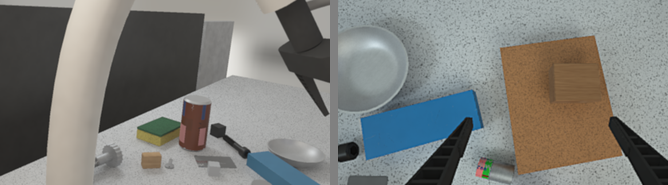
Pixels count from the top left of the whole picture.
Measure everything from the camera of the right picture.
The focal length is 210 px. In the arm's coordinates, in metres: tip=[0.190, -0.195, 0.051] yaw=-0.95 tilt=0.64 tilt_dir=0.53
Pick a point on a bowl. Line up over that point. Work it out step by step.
Bowl: at (360, 69)
Going straight down, the gripper lands at: (527, 121)
Offset right in the image: about -0.251 m
Offset up in the image: about 0.079 m
Image right, in the arm's axes = (cos(yaw), sin(yaw)) = (cos(-0.95), sin(-0.95)) = (0.582, -0.813)
Image up, in the arm's axes = (-sin(yaw), cos(yaw)) = (0.813, 0.582)
Move = offset right * image right + offset up * image up = -0.251 * (0.582, -0.813) + 0.079 * (0.813, 0.582) = (-0.082, 0.250) m
Target = tip + move = (0.190, -0.195) + (-0.082, 0.250) = (0.108, 0.055) m
Length of the move = sqrt((-0.082)^2 + 0.250^2) = 0.263 m
Lined up before moving (within 0.02 m)? 0.263 >= 0.02, so no
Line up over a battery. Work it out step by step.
Battery: at (495, 171)
Going straight down, the gripper lands at: (527, 121)
Offset right in the image: about -0.042 m
Offset up in the image: about -0.066 m
Image right, in the arm's axes = (cos(yaw), sin(yaw)) = (cos(-0.95), sin(-0.95)) = (0.582, -0.813)
Image up, in the arm's axes = (-sin(yaw), cos(yaw)) = (0.813, 0.582)
Move = offset right * image right + offset up * image up = -0.042 * (0.582, -0.813) + (-0.066) * (0.813, 0.582) = (-0.078, -0.004) m
Target = tip + move = (0.190, -0.195) + (-0.078, -0.004) = (0.112, -0.199) m
Length of the move = sqrt((-0.078)^2 + (-0.004)^2) = 0.078 m
Lined up before moving (within 0.02 m)? 0.078 >= 0.02, so no
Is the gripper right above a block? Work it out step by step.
Block: at (418, 123)
Going straight down, the gripper lands at: (527, 121)
Offset right in the image: about -0.147 m
Offset up in the image: about -0.003 m
Image right, in the arm's axes = (cos(yaw), sin(yaw)) = (cos(-0.95), sin(-0.95)) = (0.582, -0.813)
Image up, in the arm's axes = (-sin(yaw), cos(yaw)) = (0.813, 0.582)
Move = offset right * image right + offset up * image up = -0.147 * (0.582, -0.813) + (-0.003) * (0.813, 0.582) = (-0.088, 0.118) m
Target = tip + move = (0.190, -0.195) + (-0.088, 0.118) = (0.102, -0.077) m
Length of the move = sqrt((-0.088)^2 + 0.118^2) = 0.147 m
Lined up (within 0.02 m)? 0.147 >= 0.02, so no
